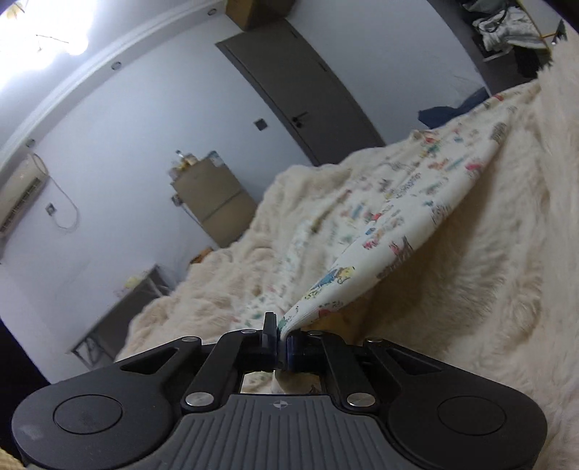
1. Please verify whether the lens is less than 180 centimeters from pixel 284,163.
nope
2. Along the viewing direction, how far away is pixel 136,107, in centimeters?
187.5 centimeters
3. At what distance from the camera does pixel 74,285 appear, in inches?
75.7 inches
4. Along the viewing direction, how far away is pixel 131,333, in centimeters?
113.4 centimeters
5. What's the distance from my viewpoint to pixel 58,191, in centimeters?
178.0 centimeters
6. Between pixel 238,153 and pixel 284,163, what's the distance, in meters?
0.416 meters
